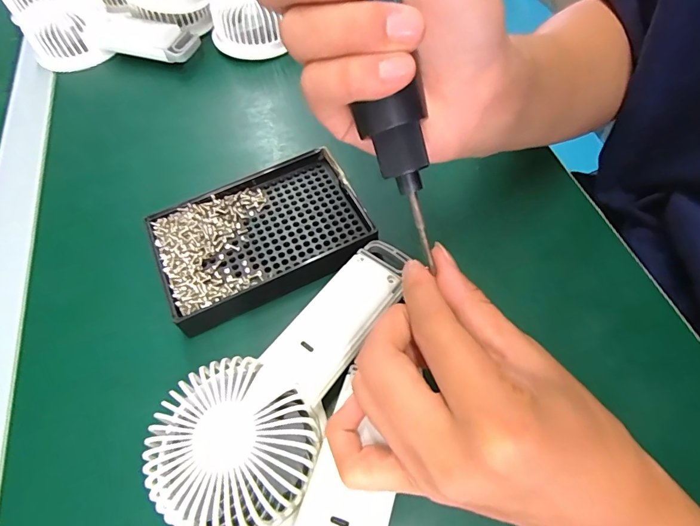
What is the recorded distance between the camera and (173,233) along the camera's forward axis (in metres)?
0.277

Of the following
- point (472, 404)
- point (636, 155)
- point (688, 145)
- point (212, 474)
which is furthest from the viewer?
point (636, 155)

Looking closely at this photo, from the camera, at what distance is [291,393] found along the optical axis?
20.5cm

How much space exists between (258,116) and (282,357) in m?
0.234

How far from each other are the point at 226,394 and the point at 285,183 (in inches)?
6.31

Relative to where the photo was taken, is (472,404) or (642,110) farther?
(642,110)

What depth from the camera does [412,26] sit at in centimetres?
14.9

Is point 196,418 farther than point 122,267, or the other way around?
point 122,267

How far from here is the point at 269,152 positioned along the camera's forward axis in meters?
0.341

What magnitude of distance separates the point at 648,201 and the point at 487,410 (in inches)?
10.50

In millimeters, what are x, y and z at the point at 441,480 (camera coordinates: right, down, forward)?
(32, 76, 145)

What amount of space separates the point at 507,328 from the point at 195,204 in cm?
22.0

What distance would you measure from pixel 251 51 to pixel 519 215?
0.293 m

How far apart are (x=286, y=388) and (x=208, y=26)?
15.67 inches

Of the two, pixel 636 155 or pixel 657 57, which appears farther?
pixel 636 155

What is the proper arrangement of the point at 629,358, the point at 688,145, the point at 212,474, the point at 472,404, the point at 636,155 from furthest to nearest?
the point at 636,155, the point at 688,145, the point at 629,358, the point at 212,474, the point at 472,404

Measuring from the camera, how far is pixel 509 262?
268 millimetres

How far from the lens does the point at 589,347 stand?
0.789 ft

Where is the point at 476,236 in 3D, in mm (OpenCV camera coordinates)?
(87, -18, 284)

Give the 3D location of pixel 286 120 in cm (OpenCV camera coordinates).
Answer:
(-5.5, -12.3, 35.7)

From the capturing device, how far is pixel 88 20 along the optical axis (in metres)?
0.394

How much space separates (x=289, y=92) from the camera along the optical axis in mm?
372

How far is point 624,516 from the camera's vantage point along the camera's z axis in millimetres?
152
